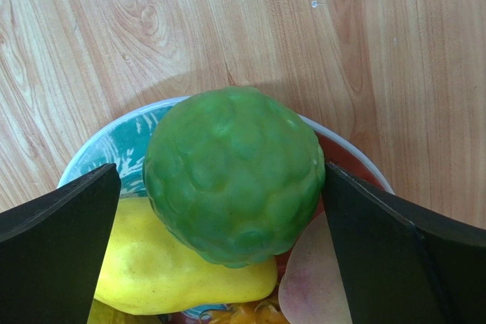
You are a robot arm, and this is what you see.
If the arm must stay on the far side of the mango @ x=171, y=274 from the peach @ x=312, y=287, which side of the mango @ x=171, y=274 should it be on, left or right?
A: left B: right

A

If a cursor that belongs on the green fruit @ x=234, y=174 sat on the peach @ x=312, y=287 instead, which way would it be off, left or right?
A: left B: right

B

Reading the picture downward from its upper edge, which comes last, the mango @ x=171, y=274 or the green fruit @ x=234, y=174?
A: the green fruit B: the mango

B

